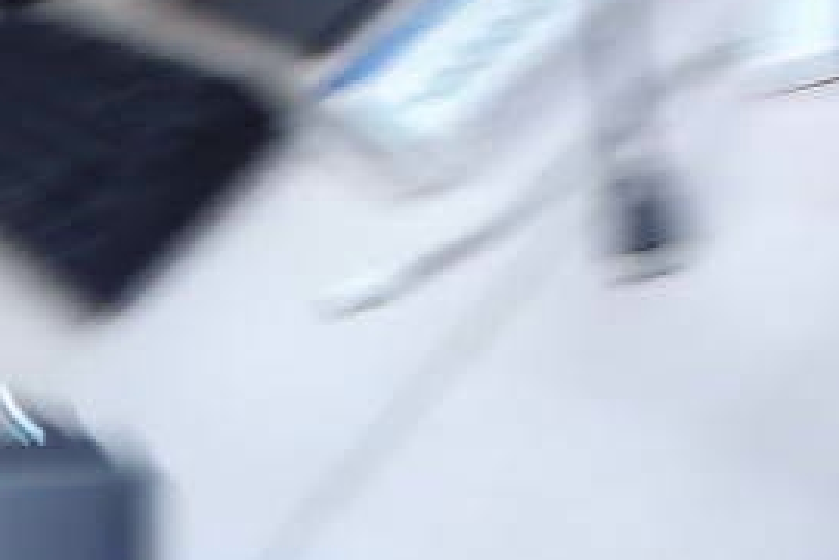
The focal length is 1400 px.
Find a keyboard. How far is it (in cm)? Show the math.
Pixel: (88, 143)
Endpoints: (4, 234), (144, 53)
Size in the image = sqrt((144 - 4)^2 + (234 - 53)^2) = 229 px
Actual size: about 12.1 cm
Depth = focal length * actual size / size in the image = 1400 * 12.1 / 229 = 74.0 cm
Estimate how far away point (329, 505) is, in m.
0.489
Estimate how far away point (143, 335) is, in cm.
63.2
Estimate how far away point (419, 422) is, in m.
0.498
